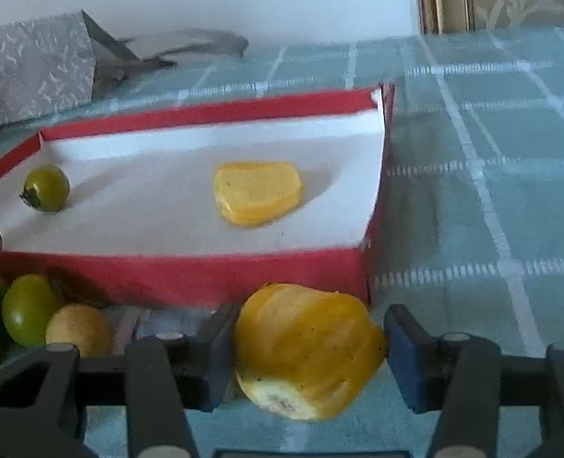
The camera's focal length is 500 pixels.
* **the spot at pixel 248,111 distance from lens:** 38.0 cm
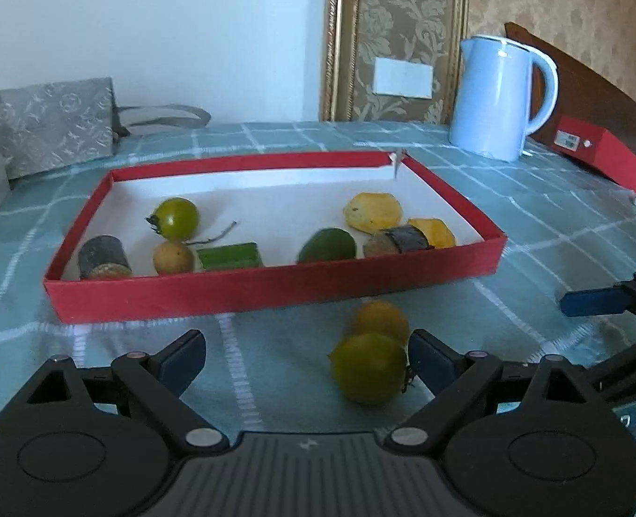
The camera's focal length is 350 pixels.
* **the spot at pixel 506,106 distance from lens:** 54.0 cm
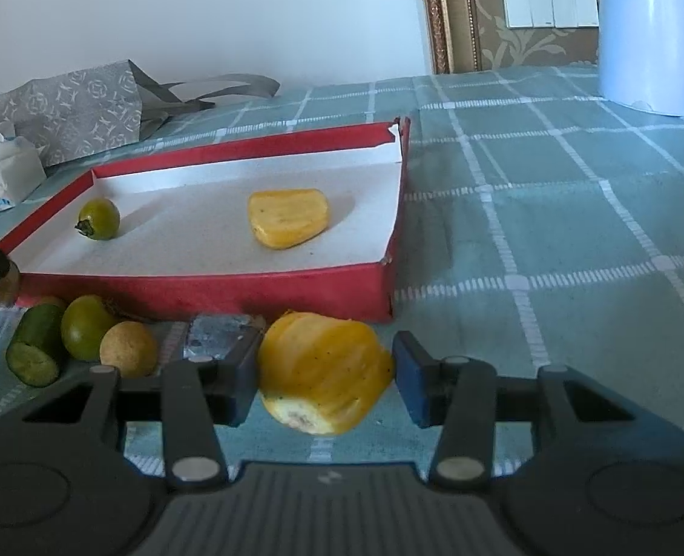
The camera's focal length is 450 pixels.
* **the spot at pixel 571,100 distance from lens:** 44.4 cm
